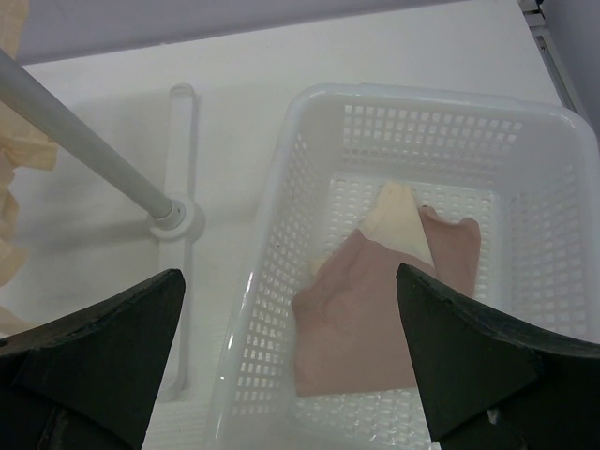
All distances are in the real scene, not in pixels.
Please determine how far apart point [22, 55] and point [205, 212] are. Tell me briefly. About 40.3 cm, straight-line.
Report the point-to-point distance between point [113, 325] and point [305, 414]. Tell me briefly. Close to 29.0 cm.
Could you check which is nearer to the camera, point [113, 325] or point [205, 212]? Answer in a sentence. The nearer one is point [113, 325].
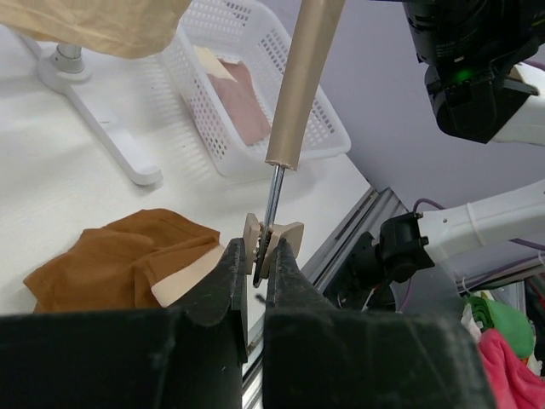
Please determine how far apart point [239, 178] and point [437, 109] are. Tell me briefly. About 31.6 cm, straight-line.
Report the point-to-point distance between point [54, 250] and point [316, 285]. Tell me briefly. Close to 36.2 cm.
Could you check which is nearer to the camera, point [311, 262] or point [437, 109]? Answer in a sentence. The nearer one is point [437, 109].
